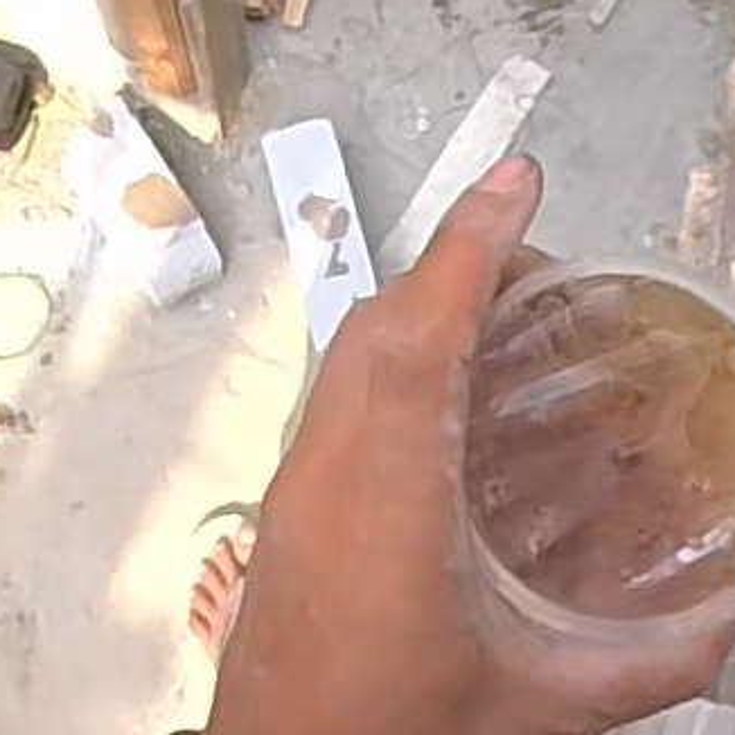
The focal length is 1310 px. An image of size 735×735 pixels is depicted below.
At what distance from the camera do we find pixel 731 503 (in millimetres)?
316

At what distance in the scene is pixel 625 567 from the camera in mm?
312

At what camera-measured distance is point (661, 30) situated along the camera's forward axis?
1467mm

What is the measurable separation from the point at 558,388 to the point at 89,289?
3.779 feet

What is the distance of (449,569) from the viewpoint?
278 mm

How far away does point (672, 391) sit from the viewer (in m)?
0.32

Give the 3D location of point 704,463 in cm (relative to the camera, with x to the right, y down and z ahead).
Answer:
(8.0, 2.2, 31.7)

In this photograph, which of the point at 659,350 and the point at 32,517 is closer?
the point at 659,350

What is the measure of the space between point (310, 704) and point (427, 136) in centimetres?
119.9

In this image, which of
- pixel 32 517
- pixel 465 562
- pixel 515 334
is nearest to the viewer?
pixel 465 562

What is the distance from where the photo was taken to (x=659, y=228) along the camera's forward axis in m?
1.43

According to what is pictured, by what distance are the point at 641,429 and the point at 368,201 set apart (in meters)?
1.13

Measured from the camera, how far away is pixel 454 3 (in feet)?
4.87

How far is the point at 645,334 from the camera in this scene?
318mm

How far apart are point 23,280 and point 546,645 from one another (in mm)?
1193

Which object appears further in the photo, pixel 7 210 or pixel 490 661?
pixel 7 210

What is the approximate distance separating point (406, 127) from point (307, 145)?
178 millimetres

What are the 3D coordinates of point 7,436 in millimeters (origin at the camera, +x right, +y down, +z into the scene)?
(-375, 71, 1375)

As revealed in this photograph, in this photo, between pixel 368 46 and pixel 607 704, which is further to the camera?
pixel 368 46

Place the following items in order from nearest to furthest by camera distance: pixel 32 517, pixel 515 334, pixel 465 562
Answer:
pixel 465 562, pixel 515 334, pixel 32 517

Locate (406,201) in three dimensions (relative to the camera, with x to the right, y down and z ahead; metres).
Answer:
(0.043, -0.182, 1.432)

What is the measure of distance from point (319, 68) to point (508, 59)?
0.707 feet

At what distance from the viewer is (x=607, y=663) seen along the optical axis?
1.000ft
